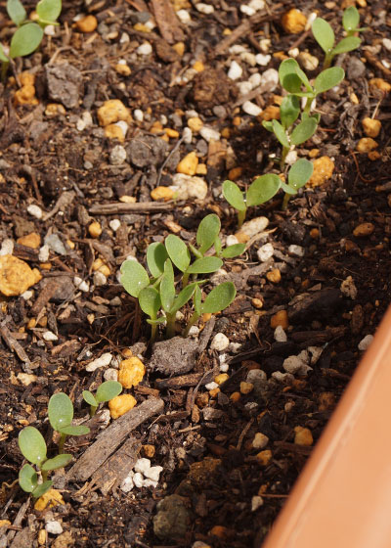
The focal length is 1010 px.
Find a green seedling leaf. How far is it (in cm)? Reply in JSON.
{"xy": [167, 287], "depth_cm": 26.6}
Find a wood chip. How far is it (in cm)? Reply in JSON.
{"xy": [112, 439], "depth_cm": 26.2}
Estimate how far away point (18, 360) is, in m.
0.281
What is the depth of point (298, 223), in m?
0.298
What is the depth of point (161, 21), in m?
0.340
